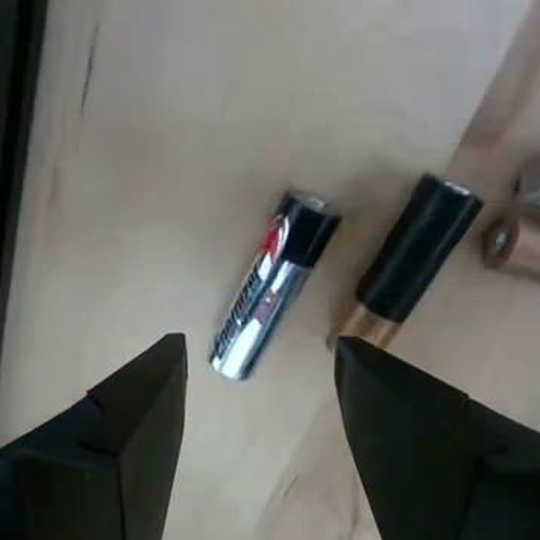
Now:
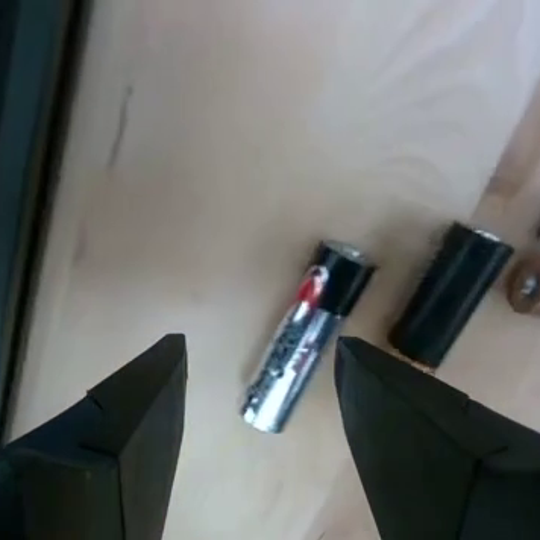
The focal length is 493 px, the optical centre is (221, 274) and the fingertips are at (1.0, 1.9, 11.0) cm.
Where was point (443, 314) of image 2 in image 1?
[411, 268]
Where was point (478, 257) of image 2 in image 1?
[447, 210]
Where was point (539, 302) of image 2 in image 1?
[508, 259]
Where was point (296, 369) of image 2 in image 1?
[261, 318]
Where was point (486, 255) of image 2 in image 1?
[454, 208]
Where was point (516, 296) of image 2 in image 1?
[489, 252]
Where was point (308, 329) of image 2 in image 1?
[273, 279]
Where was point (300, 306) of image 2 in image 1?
[265, 257]
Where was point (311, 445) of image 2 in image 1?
[279, 390]
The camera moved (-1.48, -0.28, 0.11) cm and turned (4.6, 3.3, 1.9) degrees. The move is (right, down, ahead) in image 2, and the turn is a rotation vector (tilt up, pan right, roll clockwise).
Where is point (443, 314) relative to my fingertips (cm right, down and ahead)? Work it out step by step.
In image 1: (411, 268)
Lens distortion: small
With the camera's turn undone = (411, 268) rotated by (-4.6, -3.3, -1.9) degrees = (380, 302)
Shift in x = 380 - 443 = -63 px
Pixels from centre = 380 - 221 = 159 px
Depth = (focal length * move right - pixels from centre * move ahead) / shift = (493 * (-1.48) - 159 * 0.11) / (-63) = (-729.64 - 17.49) / (-63) = -747.13 / (-63) = 11.9 cm
Right of the camera = (x - centre x) * depth / focal length = (443 - 221) * 11.9 / 493 = 5.4 cm
Down from the camera = (y - centre y) * depth / focal length = (314 - 274) * 11.9 / 493 = 1.0 cm
From the fingertips = (right, down, depth) - fingertips = (5.4, 1.0, 11.9) - (1.0, 1.9, 11.0) = (4.4, -0.9, 0.9) cm
Between the fingers? maybe
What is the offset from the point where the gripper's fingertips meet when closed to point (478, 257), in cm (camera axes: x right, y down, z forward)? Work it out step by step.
In image 1: (447, 210)
Lens distortion: small
With the camera's turn undone = (447, 210) rotated by (-4.6, -3.3, -1.9) degrees = (410, 244)
Shift in x = 410 - 478 = -68 px
Pixels from centre = 410 - 221 = 189 px
Depth = (focal length * move right - pixels from centre * move ahead) / shift = (493 * (-1.48) - 189 * 0.11) / (-68) = (-729.64 - 20.79) / (-68) = -750.43 / (-68) = 11.0 cm
Right of the camera = (x - centre x) * depth / focal length = (478 - 221) * 11.0 / 493 = 5.7 cm
Down from the camera = (y - centre y) * depth / focal length = (257 - 274) * 11.0 / 493 = -0.4 cm
From the fingertips = (right, down, depth) - fingertips = (5.7, -0.4, 11.0) - (1.0, 1.9, 11.0) = (4.7, -2.3, 0.0) cm
Between the fingers? no
